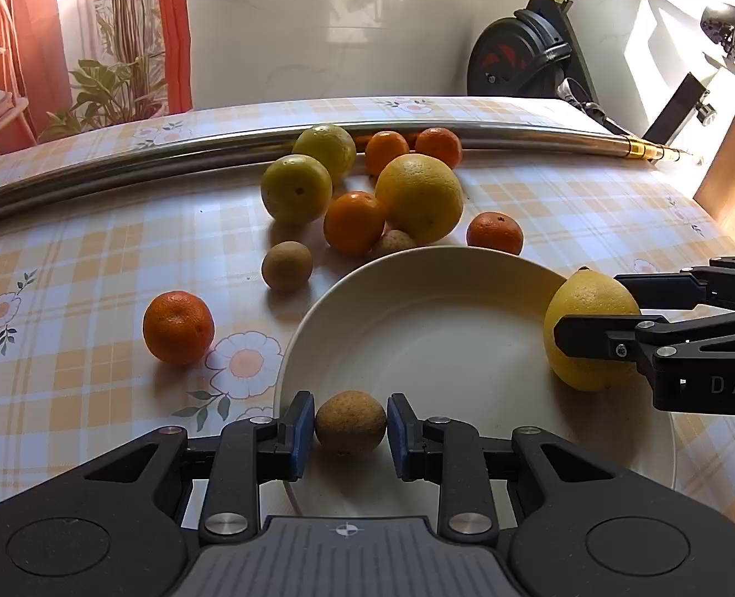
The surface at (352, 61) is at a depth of 130.7 cm.
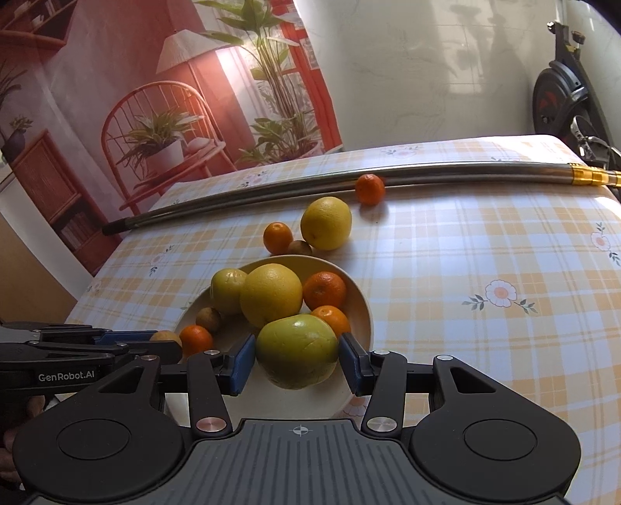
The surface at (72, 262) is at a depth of 92.8 cm.
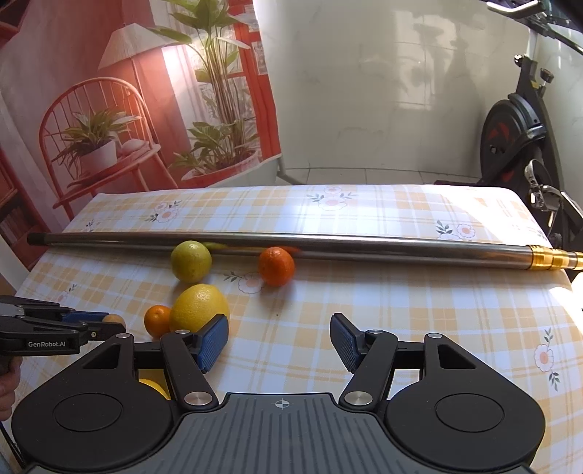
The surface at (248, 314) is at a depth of 27.0 cm.
